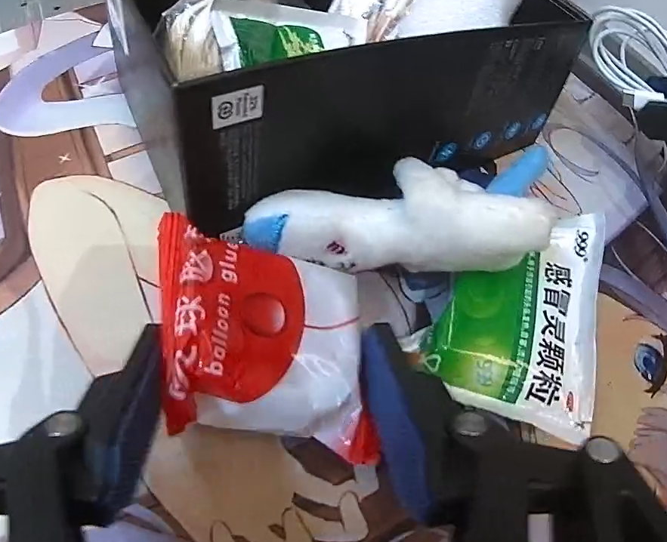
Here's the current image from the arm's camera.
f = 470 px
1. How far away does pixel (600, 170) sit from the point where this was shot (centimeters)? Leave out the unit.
21.9
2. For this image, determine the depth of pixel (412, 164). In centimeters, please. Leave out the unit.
13.6
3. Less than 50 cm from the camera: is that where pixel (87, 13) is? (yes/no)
Yes
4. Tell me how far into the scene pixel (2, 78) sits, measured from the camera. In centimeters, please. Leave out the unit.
18.9
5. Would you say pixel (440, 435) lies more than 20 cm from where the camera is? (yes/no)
No
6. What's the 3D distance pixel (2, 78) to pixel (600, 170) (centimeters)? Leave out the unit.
33.2
